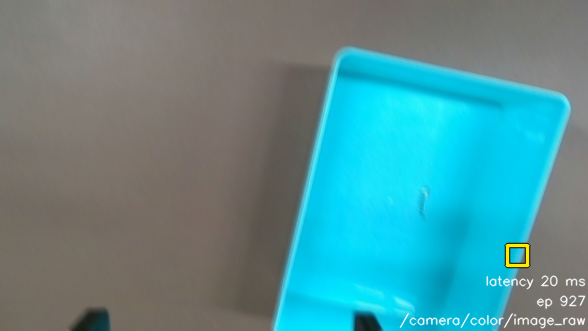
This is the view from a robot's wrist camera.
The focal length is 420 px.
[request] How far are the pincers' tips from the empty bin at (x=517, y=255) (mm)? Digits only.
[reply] 406
